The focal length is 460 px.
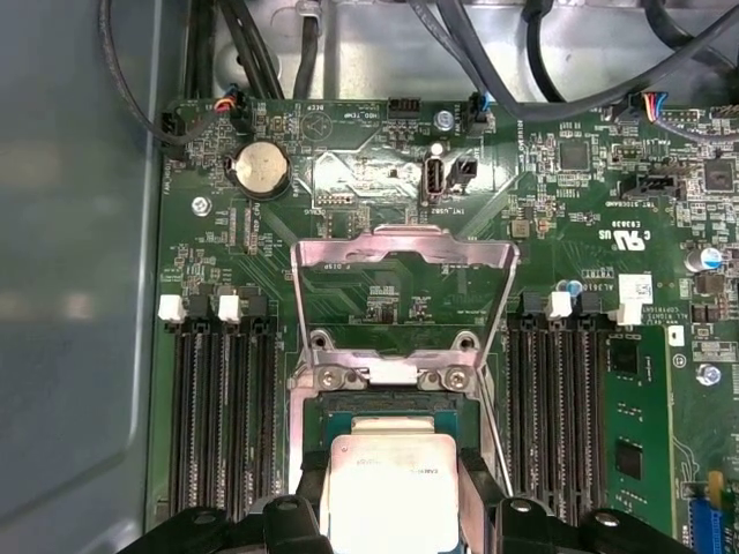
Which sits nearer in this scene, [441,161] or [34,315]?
[34,315]

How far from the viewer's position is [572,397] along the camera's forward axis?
0.167m

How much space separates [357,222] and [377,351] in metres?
0.050

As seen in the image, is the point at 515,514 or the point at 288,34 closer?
the point at 515,514

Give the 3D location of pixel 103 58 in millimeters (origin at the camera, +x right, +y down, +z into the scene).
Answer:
(-83, -70, 142)

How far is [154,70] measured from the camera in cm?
17.3

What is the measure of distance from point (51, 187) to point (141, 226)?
4.9 centimetres

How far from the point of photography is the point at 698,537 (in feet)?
0.543

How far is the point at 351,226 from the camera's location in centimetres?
17.7

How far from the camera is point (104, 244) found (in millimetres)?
144

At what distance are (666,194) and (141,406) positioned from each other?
0.707 ft

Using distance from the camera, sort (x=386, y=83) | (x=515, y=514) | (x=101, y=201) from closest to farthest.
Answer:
(x=515, y=514) < (x=101, y=201) < (x=386, y=83)

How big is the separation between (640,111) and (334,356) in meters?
0.146

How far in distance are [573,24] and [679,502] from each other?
200 millimetres

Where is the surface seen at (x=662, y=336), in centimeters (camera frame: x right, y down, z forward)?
(9.3, 1.7, 14.2)

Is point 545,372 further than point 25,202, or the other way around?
point 545,372

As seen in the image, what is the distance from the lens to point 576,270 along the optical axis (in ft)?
0.579

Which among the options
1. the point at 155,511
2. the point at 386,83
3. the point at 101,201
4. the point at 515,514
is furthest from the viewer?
the point at 386,83

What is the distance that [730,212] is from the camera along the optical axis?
0.588 ft

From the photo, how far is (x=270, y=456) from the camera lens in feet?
0.548

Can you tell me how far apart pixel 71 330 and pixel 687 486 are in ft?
0.711

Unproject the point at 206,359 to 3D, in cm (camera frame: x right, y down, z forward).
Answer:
(-5.9, 2.9, 16.8)

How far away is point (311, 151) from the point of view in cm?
18.0
